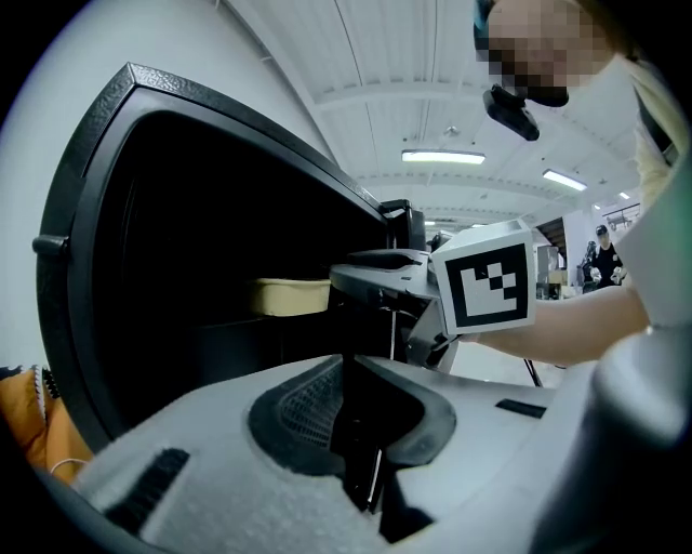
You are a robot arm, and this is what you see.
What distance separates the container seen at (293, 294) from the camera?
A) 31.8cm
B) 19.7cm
B
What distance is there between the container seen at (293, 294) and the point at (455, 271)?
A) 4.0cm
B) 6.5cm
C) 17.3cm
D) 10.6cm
C
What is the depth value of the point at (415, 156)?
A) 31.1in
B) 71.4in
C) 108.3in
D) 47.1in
B
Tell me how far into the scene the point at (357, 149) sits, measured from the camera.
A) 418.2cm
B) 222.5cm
B
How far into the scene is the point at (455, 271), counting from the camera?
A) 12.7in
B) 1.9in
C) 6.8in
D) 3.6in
D
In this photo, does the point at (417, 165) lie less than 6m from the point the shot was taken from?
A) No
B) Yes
B
